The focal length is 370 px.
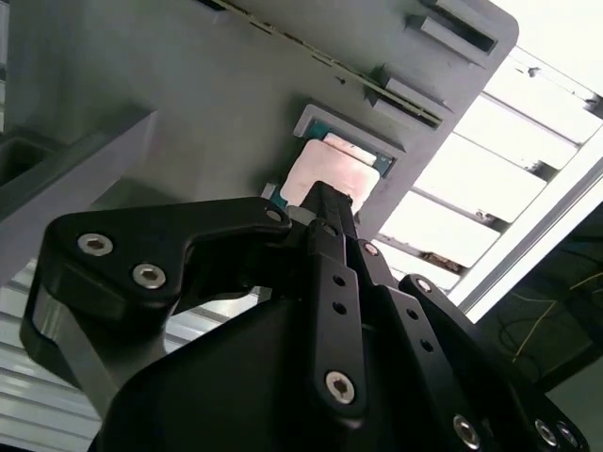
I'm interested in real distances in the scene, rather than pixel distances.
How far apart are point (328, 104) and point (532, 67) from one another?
0.103m

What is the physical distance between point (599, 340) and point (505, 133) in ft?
4.171

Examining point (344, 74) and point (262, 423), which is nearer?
point (262, 423)

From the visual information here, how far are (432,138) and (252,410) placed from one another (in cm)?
17.2

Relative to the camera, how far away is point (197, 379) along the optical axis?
0.063 metres

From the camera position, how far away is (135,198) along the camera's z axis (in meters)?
0.223

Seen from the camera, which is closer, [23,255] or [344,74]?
[23,255]

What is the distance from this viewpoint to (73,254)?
6.8cm

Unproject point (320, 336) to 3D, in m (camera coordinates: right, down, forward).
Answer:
(0.004, 0.022, 0.073)

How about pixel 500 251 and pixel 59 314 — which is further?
pixel 500 251

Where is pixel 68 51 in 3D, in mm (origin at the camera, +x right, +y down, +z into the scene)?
(-114, -85, 181)

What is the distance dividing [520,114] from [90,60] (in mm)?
222

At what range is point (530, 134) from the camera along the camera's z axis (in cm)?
20.1

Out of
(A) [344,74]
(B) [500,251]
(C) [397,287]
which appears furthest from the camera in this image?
(B) [500,251]

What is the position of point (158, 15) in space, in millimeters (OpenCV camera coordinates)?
(-66, -96, 171)

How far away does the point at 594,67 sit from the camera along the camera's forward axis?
0.597 feet

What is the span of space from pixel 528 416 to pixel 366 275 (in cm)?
5.2

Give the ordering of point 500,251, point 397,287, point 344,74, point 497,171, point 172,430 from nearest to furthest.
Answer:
point 172,430 < point 397,287 < point 344,74 < point 497,171 < point 500,251

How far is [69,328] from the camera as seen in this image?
7.1cm

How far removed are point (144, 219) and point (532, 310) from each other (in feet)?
5.108

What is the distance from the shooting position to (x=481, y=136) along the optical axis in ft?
0.662

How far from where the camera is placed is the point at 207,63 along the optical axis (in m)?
0.182

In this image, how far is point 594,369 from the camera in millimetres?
1425
